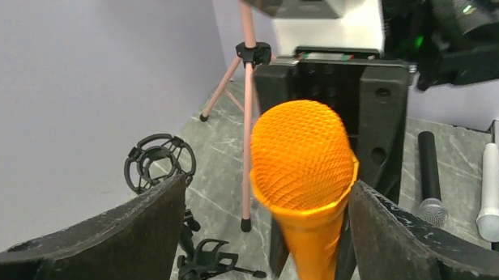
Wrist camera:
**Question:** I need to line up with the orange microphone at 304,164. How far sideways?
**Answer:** 1.5cm to the right

